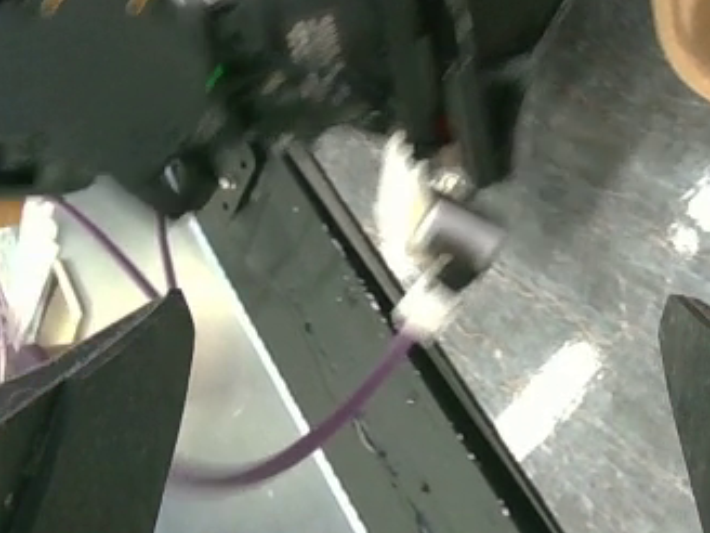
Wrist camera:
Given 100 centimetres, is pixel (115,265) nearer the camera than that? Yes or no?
Yes
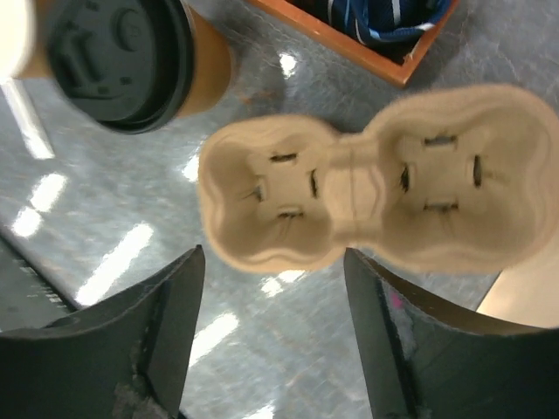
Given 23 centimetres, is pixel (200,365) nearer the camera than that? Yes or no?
No
